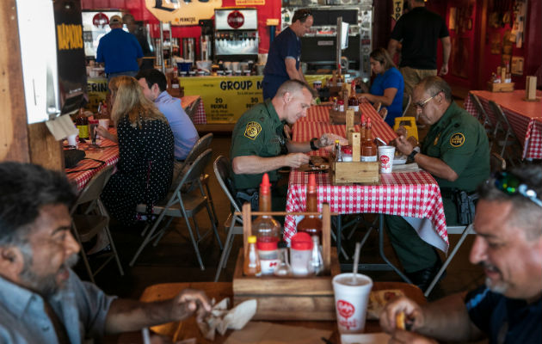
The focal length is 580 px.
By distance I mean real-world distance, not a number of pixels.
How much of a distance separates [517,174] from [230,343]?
0.81 meters

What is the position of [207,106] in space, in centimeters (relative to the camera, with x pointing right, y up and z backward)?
(-102, 106, -933)

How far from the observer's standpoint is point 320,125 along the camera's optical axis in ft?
16.9

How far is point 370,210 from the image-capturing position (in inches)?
118

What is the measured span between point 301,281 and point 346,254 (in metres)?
2.59

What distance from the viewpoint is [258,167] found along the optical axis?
3.36 meters

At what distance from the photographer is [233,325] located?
1.53m

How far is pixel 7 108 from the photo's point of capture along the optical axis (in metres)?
2.06

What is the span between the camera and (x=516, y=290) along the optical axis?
1.34 metres

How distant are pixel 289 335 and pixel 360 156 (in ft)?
5.40

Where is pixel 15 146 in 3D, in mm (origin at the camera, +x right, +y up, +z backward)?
(-936, 93, -2115)

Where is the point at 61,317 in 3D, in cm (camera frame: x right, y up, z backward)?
(-55, -38, -151)

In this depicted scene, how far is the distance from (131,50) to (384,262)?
6.10m

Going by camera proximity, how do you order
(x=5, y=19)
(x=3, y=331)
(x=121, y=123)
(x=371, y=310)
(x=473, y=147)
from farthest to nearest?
(x=121, y=123) > (x=473, y=147) > (x=5, y=19) > (x=371, y=310) > (x=3, y=331)

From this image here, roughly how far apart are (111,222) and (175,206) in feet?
4.72

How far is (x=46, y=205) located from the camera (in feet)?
4.57

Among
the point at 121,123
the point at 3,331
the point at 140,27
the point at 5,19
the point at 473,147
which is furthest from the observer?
the point at 140,27

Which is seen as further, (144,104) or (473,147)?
(144,104)

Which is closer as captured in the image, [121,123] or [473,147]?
[473,147]

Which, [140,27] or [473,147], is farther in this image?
[140,27]

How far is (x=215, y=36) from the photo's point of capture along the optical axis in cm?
1176

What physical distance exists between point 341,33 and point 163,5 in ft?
9.71

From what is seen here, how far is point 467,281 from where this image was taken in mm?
3719
